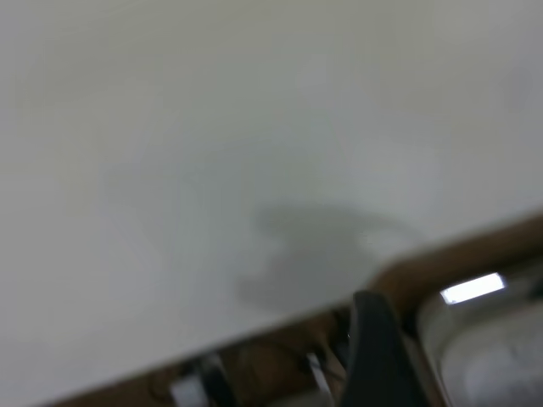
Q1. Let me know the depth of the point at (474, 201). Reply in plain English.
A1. The camera is 505 millimetres from the point at (474, 201).

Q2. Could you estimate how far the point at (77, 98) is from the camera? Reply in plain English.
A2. Roughly 560 millimetres from the viewpoint.

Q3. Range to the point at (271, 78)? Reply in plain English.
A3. The camera is 530 millimetres from the point at (271, 78).

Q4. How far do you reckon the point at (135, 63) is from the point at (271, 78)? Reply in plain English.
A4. Around 147 millimetres, point to point.

